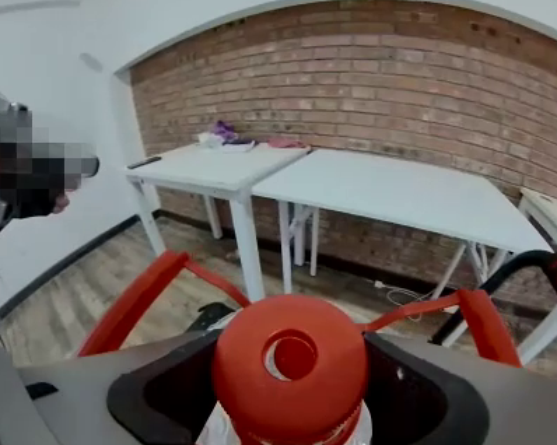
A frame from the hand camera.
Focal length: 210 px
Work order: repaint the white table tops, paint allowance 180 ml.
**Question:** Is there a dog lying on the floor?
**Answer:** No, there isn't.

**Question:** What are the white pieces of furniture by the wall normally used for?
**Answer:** Working at or putting things on

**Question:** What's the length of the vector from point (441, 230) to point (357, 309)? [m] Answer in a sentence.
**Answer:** They're about 0.805 m apart.

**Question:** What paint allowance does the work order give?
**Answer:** The work order gives a paint allowance of 180 ml.

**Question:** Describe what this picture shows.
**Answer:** A round red object with a hole in its middle is in the foreground, with white tables standing against a brick wall behind it.

